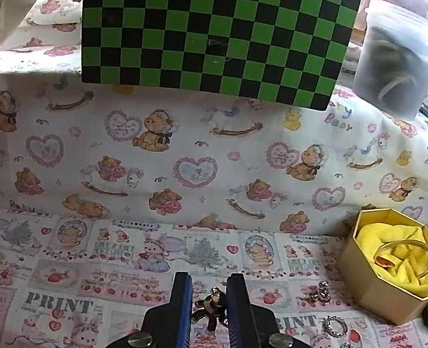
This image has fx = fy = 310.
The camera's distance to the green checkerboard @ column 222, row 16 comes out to 165 mm.
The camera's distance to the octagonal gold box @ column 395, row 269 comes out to 262 mm.
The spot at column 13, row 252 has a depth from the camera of 213 mm.
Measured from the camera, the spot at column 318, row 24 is 169 mm away.
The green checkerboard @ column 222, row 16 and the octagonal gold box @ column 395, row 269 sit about 279 mm from each other.
